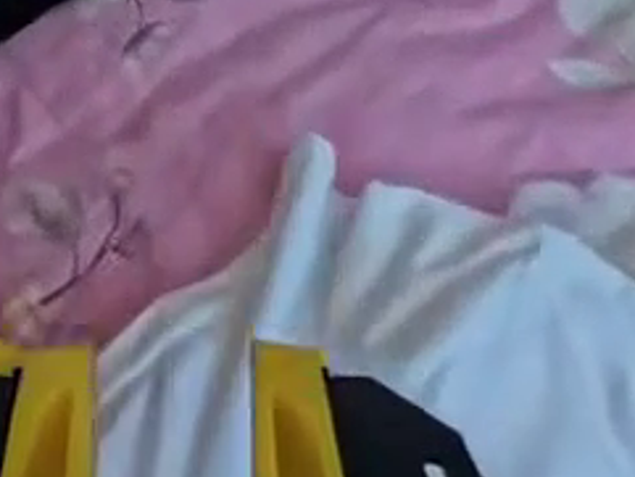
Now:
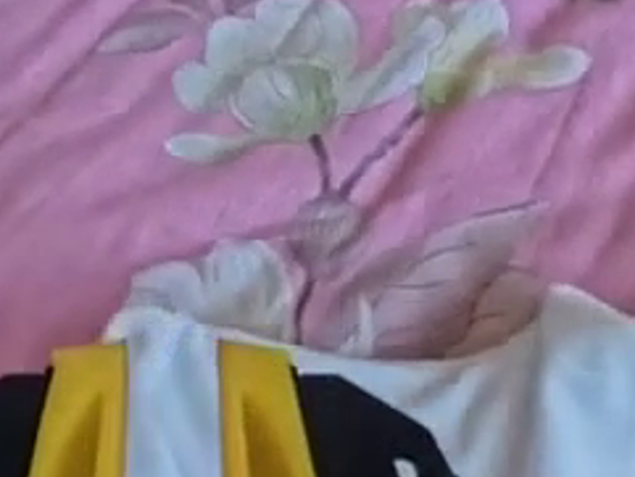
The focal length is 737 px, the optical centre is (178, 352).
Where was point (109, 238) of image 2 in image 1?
[495, 143]
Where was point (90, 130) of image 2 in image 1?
[471, 34]
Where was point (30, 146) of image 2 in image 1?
[405, 36]
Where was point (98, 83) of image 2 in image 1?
out of view
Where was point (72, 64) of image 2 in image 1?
out of view
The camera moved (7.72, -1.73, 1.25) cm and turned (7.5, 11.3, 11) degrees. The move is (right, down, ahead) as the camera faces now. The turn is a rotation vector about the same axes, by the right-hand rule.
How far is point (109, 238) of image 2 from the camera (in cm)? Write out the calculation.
In image 1: (495, 143)
Lens distortion: too large to triangulate
Estimated depth ≈ 27.1 cm
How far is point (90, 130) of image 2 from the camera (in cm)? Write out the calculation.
In image 1: (471, 34)
Lens distortion: too large to triangulate
Estimated depth ≈ 30.0 cm
